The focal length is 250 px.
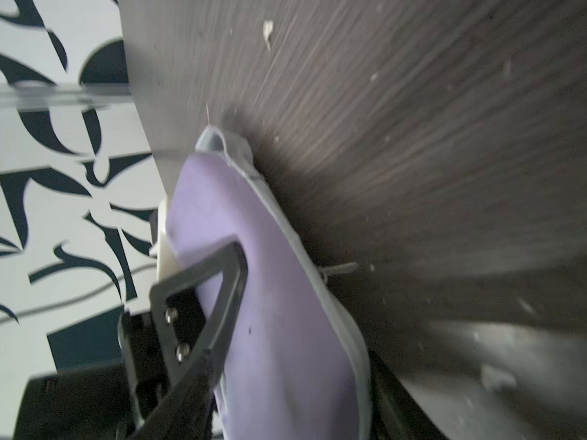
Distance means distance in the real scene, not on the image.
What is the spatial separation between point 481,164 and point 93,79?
78.5 centimetres

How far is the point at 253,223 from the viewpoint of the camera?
0.361 feet

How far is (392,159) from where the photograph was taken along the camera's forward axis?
0.086 metres

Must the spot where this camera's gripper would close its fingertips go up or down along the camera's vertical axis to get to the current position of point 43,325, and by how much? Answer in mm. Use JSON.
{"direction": "down", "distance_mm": 143}

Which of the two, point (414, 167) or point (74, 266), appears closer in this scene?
point (414, 167)

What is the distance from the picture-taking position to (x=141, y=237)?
599mm

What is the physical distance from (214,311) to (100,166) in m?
0.660

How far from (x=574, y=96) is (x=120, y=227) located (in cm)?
70.7

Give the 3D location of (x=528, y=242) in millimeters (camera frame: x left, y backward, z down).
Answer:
(-59, -61, 5)

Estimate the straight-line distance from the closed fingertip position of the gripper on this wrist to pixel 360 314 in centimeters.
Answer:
4.5

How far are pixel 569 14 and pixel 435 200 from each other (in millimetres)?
44

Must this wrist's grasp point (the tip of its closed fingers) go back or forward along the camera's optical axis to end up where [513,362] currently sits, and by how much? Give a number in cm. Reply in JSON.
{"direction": "back", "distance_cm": 2.4}

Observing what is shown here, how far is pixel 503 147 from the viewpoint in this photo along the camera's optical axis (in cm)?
6.0

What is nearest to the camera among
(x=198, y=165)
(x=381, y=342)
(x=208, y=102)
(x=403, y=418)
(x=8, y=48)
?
(x=403, y=418)

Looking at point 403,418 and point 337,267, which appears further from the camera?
point 337,267

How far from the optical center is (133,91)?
0.593 m

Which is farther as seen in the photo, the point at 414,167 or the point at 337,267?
the point at 337,267

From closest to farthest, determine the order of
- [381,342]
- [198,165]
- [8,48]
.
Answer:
[381,342], [198,165], [8,48]

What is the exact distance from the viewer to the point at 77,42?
0.501 metres

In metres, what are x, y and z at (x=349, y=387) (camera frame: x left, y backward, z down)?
(-0.018, -0.079, 0.050)

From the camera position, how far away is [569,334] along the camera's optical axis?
0.194ft

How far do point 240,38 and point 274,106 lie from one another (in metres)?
0.046

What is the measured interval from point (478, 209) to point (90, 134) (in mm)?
771

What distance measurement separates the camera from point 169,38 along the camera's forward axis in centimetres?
26.0

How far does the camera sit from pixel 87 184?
57.2cm

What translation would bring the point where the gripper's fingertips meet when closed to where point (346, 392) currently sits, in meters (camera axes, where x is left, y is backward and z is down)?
(-0.015, 0.015, 0.001)

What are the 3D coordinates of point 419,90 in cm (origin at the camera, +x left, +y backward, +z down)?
(-3.7, -7.2, -3.6)
